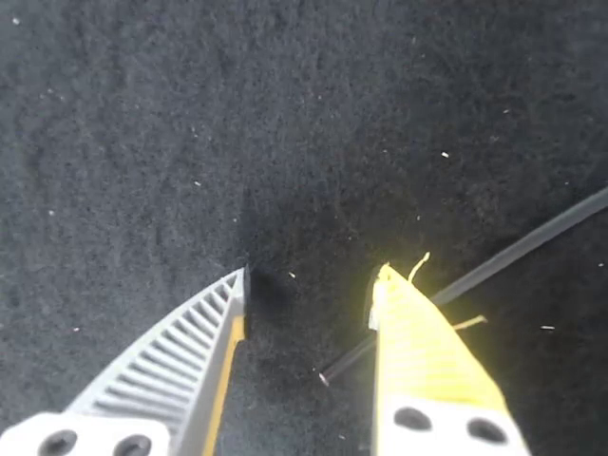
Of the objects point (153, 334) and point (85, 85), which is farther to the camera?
point (85, 85)

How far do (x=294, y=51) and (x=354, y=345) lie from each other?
83 millimetres

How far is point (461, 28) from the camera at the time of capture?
4.37 inches

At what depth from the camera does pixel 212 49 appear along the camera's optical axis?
113mm

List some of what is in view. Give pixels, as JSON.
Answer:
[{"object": "thin black cable", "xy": [513, 256]}]

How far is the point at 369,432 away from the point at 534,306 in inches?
2.38

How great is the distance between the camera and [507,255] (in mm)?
120

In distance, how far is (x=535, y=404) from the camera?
0.127m

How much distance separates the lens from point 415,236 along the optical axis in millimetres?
120

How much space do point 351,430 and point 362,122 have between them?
0.297ft

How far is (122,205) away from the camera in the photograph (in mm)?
121

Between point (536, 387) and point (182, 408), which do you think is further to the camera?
point (536, 387)

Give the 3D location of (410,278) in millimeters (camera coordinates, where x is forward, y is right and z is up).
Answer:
(122, 33, -16)

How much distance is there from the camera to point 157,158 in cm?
11.8

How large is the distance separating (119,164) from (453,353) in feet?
0.314

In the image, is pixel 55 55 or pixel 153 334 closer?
pixel 153 334

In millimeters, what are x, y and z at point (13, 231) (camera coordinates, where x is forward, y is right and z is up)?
(123, -79, -3)

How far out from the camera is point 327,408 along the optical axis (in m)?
0.129
